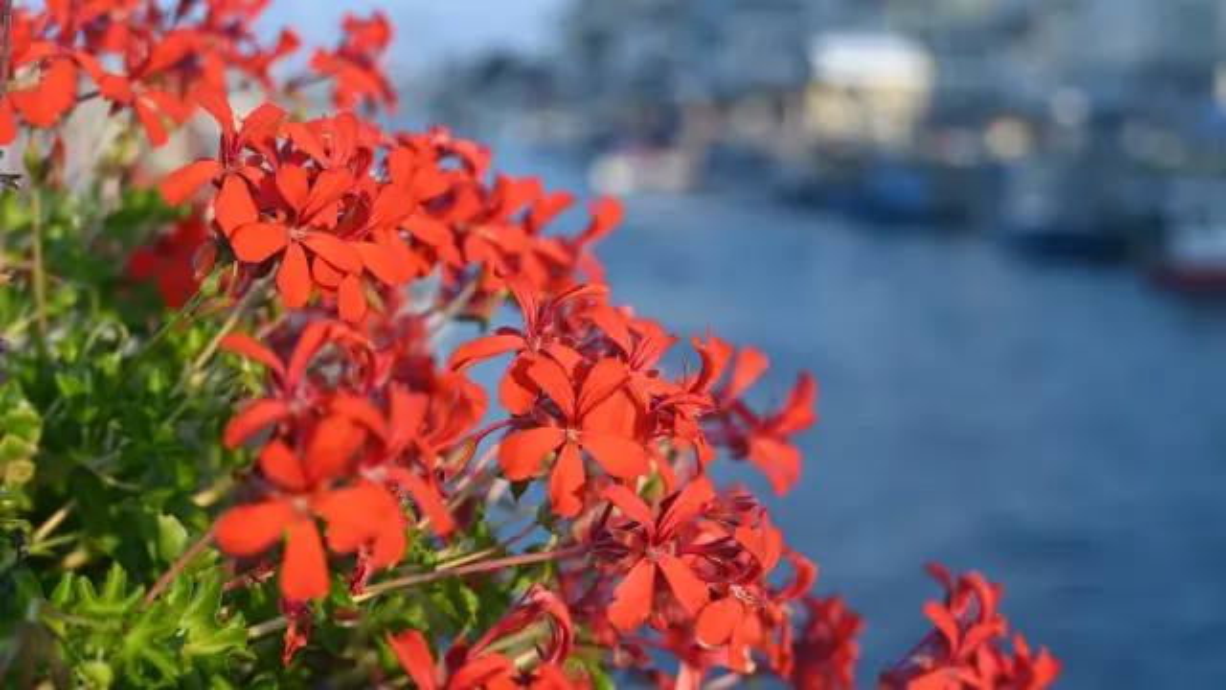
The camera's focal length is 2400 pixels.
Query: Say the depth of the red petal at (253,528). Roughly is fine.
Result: Around 25 inches.
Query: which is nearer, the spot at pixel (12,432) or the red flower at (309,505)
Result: The red flower at (309,505) is closer.
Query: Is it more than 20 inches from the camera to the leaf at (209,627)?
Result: Yes.
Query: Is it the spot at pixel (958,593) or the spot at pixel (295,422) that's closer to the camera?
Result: I'd say the spot at pixel (295,422).
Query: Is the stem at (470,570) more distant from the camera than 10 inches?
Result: Yes.
